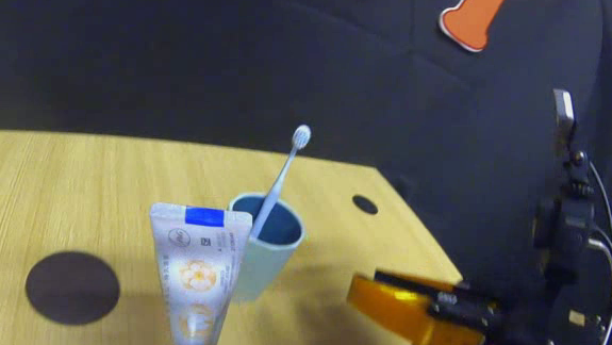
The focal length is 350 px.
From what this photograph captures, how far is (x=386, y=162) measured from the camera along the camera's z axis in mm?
957

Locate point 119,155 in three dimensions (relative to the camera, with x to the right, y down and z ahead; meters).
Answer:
(-0.309, -0.037, 0.505)

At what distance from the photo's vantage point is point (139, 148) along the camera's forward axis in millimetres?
547

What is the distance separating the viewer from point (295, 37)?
1.803 ft

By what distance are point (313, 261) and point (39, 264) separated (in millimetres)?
368

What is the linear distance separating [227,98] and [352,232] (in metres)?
0.350

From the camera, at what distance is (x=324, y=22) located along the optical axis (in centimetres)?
54.9

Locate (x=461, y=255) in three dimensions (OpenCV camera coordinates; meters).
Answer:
(0.751, 0.385, 1.408)

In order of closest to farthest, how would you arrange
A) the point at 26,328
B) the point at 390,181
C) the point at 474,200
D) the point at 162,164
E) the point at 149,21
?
the point at 26,328 → the point at 149,21 → the point at 162,164 → the point at 390,181 → the point at 474,200

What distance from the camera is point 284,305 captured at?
380mm

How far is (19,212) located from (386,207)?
0.702 m

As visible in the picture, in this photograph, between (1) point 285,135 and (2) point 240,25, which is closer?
(2) point 240,25

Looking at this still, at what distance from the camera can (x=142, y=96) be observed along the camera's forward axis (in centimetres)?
50.5

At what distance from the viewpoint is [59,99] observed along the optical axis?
43.0cm

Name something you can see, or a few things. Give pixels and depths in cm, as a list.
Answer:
- toothpaste (198, 273): 12.4 cm

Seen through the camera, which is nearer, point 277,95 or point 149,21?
point 149,21

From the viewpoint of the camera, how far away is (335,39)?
1.916 ft

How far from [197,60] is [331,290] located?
0.446 m
